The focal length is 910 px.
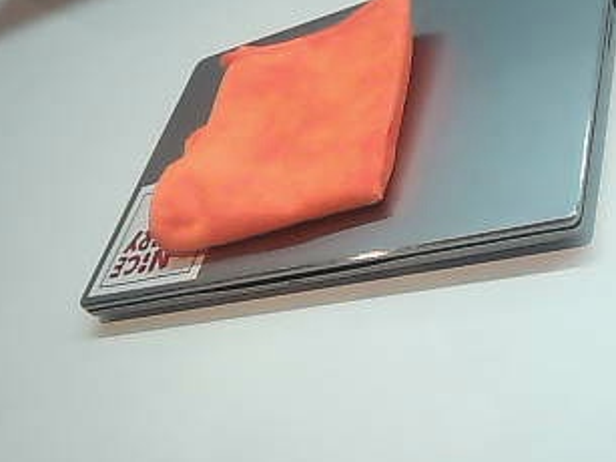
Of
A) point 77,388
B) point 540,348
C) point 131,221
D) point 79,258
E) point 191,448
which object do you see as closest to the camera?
point 540,348

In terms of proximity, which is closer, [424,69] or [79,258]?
[424,69]

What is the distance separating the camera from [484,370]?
38.5cm

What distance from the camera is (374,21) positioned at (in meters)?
0.54

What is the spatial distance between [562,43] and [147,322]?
0.942ft

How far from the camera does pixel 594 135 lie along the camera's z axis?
424mm

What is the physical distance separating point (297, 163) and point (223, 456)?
0.16m

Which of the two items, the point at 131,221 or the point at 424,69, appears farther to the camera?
the point at 131,221

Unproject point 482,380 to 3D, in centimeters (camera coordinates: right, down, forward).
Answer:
(7.4, 6.4, 38.1)

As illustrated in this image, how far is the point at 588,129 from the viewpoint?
1.381ft

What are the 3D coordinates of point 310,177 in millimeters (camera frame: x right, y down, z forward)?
(1, -28, 489)

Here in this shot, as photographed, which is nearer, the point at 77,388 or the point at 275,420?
the point at 275,420

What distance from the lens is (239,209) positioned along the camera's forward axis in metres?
0.50

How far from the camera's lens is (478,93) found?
48.5cm

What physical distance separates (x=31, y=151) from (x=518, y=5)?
0.48 metres

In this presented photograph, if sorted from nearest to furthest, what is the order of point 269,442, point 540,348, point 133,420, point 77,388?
point 540,348 < point 269,442 < point 133,420 < point 77,388

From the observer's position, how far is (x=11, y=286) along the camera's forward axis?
68.3 centimetres

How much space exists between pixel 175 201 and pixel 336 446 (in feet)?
0.63

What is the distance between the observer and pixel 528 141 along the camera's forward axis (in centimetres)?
43.7

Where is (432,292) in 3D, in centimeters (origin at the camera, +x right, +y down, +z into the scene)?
(6.0, 2.9, 43.3)

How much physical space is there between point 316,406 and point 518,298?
108 mm

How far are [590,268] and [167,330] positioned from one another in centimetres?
25.6

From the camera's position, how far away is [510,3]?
52.4 centimetres
